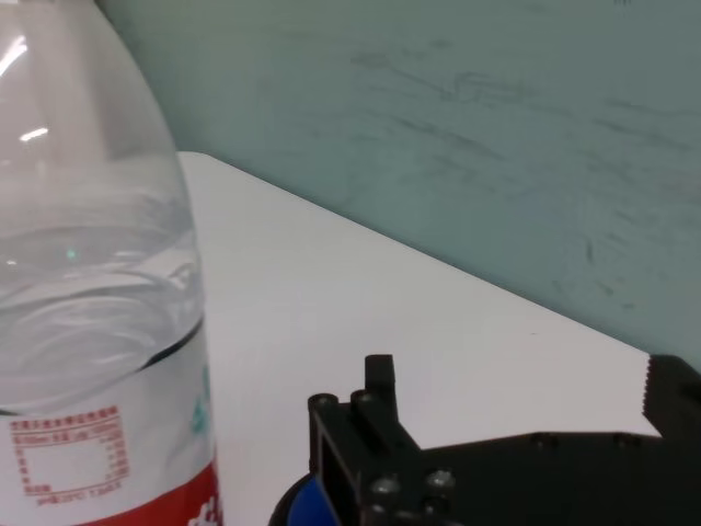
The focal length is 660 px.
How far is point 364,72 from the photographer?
55.5cm

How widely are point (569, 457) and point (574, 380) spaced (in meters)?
0.267

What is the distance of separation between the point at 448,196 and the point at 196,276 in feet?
1.200

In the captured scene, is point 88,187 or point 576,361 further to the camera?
point 576,361

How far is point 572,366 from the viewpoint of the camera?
381 millimetres

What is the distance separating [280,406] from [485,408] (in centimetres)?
10.7

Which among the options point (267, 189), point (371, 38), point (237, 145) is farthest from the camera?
point (237, 145)

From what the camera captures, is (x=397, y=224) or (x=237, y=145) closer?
(x=397, y=224)

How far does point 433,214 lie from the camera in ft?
1.726

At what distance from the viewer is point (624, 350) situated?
15.62 inches

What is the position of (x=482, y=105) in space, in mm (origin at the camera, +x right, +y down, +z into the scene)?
(84, -114, 456)

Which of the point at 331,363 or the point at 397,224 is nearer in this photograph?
the point at 331,363

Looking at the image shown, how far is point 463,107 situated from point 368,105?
0.114 meters

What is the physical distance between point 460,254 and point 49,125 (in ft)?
1.328

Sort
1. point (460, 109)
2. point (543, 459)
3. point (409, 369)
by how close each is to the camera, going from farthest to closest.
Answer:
point (460, 109)
point (409, 369)
point (543, 459)

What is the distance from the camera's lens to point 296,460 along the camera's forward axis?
0.309m

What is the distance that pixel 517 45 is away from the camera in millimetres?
420

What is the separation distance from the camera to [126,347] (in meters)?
0.144

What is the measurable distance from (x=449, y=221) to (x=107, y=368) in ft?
1.294

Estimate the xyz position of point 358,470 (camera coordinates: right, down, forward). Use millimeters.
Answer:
(0, 34, 114)

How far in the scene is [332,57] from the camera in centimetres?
58.5

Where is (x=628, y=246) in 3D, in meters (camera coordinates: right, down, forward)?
(0.157, -0.015, 0.391)

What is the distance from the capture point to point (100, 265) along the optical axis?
0.454 ft
